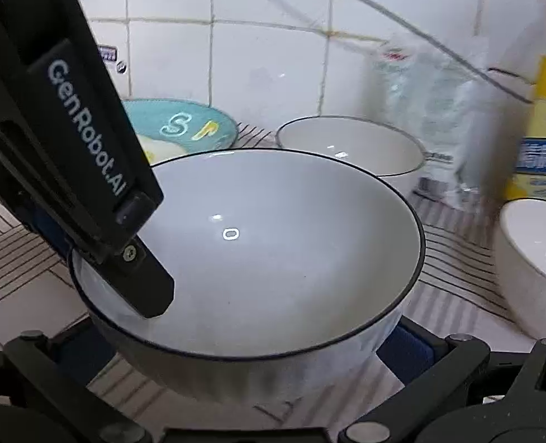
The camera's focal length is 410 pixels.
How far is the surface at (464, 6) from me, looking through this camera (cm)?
31.9 cm.
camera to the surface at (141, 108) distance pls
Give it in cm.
41.3 cm.
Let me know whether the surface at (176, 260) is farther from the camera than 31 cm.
Nope.
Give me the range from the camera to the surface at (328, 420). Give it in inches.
6.9 in.
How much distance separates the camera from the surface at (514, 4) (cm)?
29.3 cm.
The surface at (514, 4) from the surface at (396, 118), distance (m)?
0.163 m.
